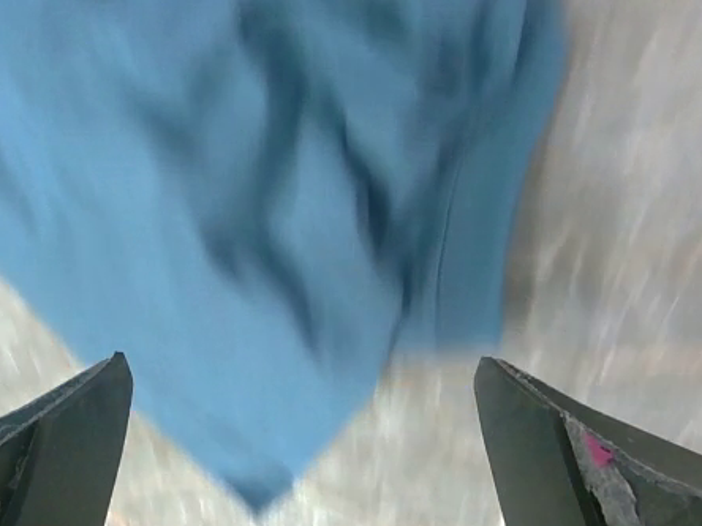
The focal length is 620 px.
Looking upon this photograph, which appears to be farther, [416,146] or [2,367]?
[2,367]

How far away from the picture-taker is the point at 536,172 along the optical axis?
20.9 centimetres

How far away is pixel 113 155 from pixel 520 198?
0.509 ft

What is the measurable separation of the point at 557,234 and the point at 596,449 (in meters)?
0.130

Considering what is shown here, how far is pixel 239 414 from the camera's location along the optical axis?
25.1 cm

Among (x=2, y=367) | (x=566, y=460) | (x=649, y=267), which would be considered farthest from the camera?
(x=2, y=367)

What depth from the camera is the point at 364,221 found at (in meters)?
0.225

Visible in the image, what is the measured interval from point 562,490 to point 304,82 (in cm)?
16.4

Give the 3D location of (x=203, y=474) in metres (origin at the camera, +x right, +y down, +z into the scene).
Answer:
(-0.064, 0.092, 0.260)

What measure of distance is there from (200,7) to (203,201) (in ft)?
0.233

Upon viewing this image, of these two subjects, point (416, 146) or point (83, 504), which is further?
point (416, 146)

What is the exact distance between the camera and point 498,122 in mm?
209

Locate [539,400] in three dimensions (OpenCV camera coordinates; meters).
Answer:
(0.034, 0.025, 0.113)

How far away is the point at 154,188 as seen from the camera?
0.241m

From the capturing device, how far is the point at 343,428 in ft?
0.789

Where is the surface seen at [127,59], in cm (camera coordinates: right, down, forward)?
(-8.6, -7.8, 23.3)

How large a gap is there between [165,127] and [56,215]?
0.063m

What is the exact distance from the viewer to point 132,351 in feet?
0.847

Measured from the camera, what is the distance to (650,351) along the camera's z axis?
0.688ft

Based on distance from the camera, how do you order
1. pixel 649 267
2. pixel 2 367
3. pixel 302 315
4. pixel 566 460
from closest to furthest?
1. pixel 566 460
2. pixel 649 267
3. pixel 302 315
4. pixel 2 367

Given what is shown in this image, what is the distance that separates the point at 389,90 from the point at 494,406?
0.122 m

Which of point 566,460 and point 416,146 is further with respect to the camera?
point 416,146

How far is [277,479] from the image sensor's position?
0.251 m
